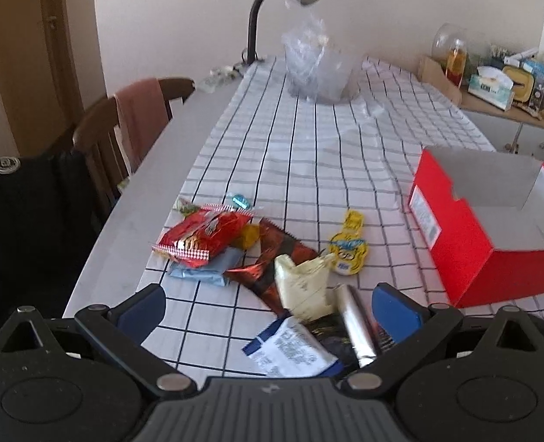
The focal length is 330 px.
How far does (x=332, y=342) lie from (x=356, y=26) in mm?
1122

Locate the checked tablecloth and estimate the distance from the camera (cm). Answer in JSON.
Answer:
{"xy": [295, 145], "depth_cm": 62.0}

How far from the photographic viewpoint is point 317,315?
12.56 inches

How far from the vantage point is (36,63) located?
1723 millimetres

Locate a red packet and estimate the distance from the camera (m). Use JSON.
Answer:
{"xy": [204, 238], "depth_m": 0.365}

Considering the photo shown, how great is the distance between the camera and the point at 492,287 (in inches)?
12.73

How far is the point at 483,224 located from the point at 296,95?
586 millimetres

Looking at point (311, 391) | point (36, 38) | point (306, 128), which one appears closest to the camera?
point (311, 391)

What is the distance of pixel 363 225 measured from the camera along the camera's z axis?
0.464m

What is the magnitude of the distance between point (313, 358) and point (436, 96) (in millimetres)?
989

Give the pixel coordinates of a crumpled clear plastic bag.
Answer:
[317, 62]

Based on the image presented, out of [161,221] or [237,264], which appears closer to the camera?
[237,264]

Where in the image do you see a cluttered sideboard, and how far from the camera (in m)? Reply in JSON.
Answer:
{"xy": [498, 123], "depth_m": 0.863}

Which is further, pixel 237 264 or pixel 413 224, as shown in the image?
pixel 413 224

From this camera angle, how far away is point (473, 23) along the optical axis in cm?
93.3

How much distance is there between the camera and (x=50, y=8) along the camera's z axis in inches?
66.13

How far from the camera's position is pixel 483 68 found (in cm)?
88.7

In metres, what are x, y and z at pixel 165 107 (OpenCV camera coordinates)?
(-0.321, -0.340, 0.904)

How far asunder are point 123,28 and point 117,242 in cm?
103.3

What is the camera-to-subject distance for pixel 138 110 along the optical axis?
2.731 ft

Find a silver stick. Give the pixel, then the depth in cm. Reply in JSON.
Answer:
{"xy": [356, 325], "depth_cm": 30.2}

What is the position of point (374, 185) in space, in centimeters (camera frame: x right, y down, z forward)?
(17.5, -5.9, 53.3)

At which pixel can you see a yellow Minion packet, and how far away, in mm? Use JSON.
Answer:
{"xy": [348, 251], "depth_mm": 414}
